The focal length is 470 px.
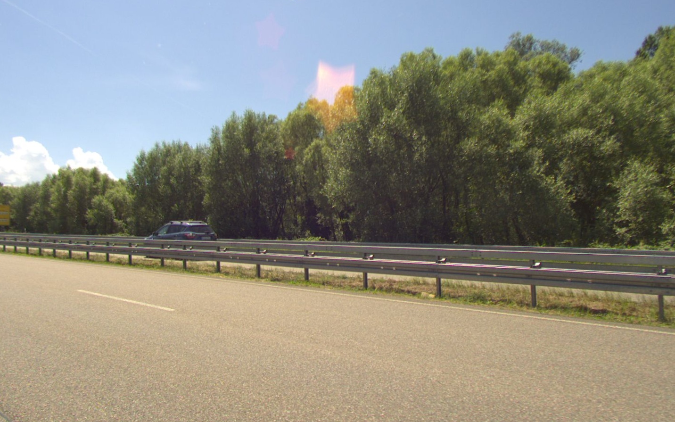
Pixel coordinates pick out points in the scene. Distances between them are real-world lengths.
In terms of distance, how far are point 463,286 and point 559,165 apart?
21.0 m

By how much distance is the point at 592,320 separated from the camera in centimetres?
790

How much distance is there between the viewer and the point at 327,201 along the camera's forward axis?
36.7 meters

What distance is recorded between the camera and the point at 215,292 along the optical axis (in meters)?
10.7

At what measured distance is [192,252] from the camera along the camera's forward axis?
15952 millimetres

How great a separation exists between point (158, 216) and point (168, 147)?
27.8 feet

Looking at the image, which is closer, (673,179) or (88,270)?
(88,270)

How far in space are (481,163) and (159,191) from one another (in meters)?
36.4

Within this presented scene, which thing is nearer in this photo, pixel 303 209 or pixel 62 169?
pixel 303 209

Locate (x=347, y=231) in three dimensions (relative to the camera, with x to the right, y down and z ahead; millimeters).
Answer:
(789, 1700, 40648)

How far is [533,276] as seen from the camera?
9.28m

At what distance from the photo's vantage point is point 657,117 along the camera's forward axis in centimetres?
2625

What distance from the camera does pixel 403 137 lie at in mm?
29711

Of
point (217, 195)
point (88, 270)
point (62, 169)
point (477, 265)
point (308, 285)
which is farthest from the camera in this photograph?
point (62, 169)

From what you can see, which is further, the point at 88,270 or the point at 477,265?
the point at 88,270

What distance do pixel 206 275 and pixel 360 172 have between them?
18702 millimetres

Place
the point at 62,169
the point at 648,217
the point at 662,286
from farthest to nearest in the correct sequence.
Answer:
the point at 62,169 > the point at 648,217 > the point at 662,286

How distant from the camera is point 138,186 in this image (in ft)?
170

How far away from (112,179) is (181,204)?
20.6 meters

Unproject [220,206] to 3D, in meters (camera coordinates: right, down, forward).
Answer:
(-11.32, -0.45, 44.76)

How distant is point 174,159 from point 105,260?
107 ft

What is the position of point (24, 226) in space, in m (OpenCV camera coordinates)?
(-51.44, 2.47, 73.33)

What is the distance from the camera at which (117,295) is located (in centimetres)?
1009
